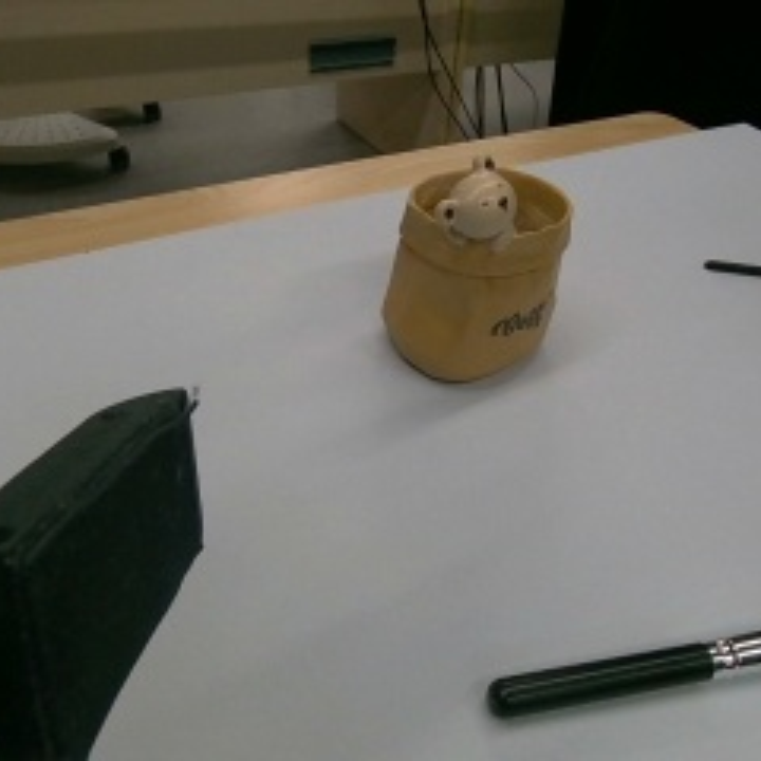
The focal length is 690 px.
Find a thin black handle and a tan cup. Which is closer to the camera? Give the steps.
Thin black handle: at (629, 673), depth ≈ 21.7 cm
Tan cup: at (467, 305), depth ≈ 30.1 cm
Compare the depths: 21.7 < 30.1
Answer: thin black handle
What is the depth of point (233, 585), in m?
0.24
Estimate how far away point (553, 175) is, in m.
0.53
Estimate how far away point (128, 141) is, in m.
1.93
